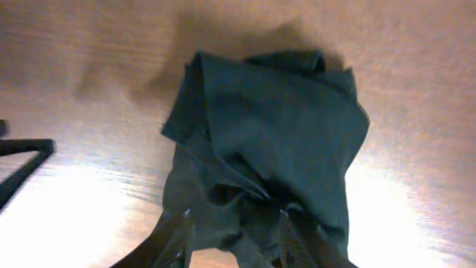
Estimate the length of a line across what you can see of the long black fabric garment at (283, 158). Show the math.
Real size ≈ 19.4 cm
Edges: (175, 154), (350, 162)
Apparent size = √((350 - 175)² + (162 - 154)²) = 175 px
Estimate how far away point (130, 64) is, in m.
0.271
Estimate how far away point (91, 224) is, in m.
0.315
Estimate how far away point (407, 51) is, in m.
0.242
